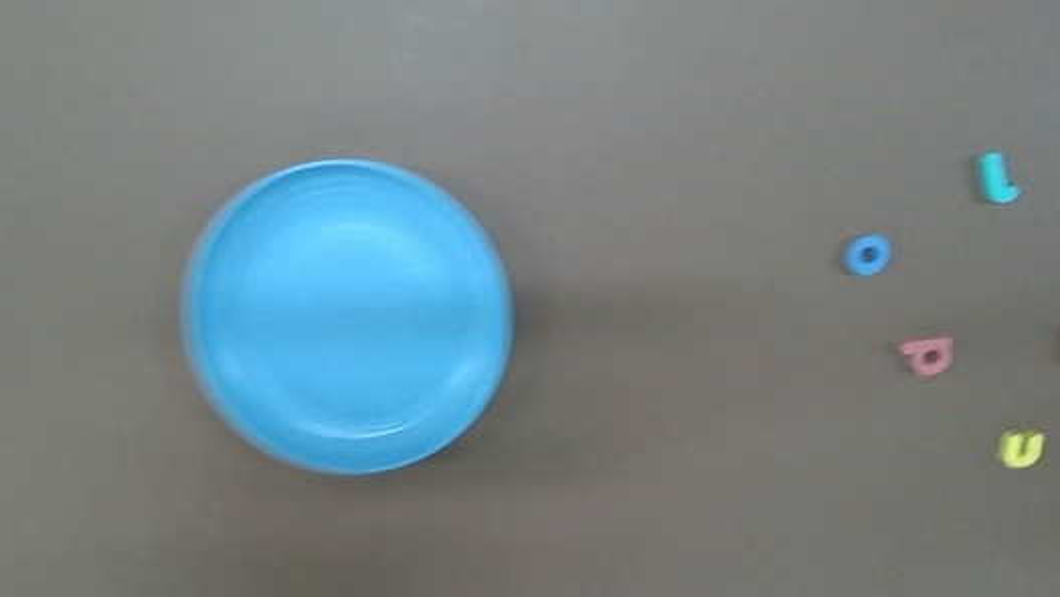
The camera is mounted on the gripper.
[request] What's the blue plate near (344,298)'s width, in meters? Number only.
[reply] 0.199
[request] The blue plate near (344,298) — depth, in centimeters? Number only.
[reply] 49.5
